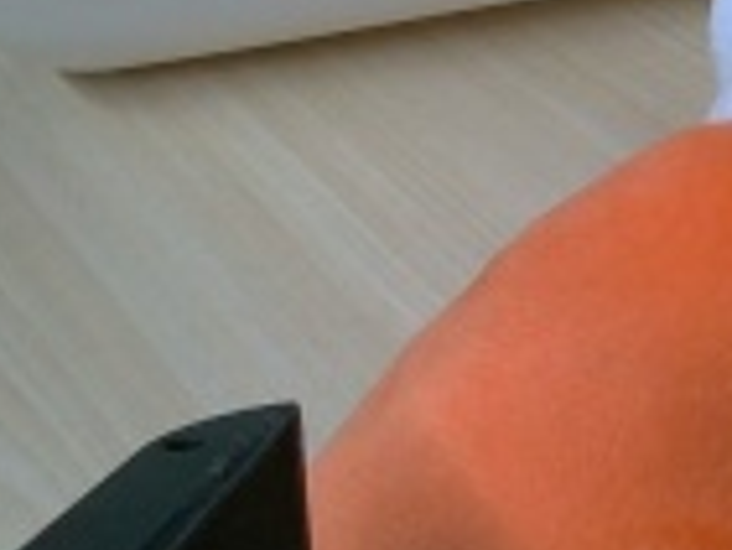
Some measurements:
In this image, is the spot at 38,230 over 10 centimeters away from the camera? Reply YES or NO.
YES

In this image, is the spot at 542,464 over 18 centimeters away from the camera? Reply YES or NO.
NO

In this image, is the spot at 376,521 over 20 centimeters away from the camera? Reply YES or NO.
NO

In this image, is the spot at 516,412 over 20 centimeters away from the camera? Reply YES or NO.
NO

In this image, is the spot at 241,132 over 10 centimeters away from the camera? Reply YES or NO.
YES

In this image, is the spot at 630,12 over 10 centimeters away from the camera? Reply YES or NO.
YES

